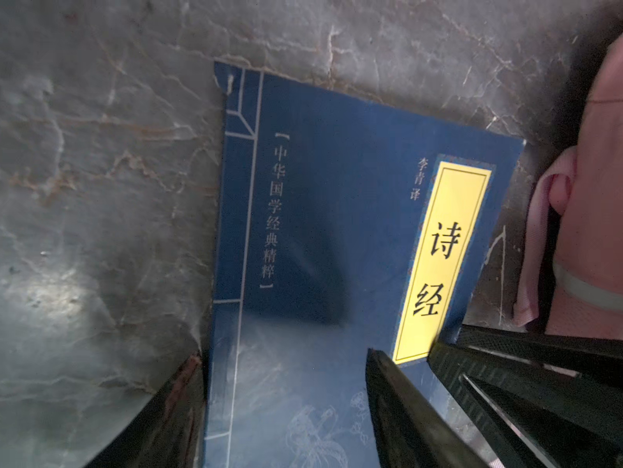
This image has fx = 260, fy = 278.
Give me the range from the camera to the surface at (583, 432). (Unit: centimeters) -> 11.0 centimeters.
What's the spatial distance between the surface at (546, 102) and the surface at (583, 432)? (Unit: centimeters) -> 15.2 centimeters.
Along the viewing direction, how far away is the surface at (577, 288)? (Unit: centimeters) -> 16.7 centimeters.
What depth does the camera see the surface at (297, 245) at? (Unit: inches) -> 3.6 inches.
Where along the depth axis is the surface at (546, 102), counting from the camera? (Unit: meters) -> 0.160 meters.
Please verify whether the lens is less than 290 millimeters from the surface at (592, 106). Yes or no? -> Yes.
